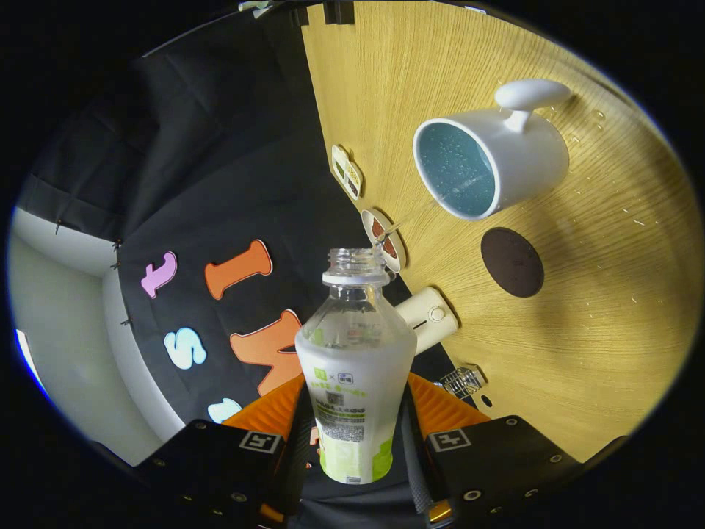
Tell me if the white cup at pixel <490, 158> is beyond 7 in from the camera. Nope
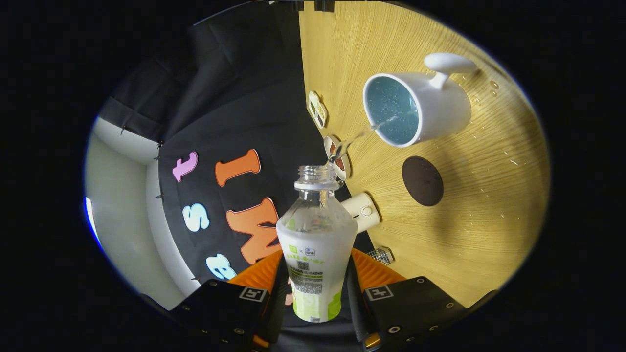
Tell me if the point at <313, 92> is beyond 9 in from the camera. Yep
